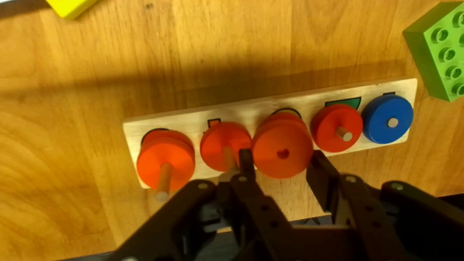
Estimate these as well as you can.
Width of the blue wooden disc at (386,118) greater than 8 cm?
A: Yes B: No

B

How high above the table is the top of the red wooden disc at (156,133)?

2.3 cm.

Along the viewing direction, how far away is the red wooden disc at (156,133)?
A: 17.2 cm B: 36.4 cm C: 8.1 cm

A

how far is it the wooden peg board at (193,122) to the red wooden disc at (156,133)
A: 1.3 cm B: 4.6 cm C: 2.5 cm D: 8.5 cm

C

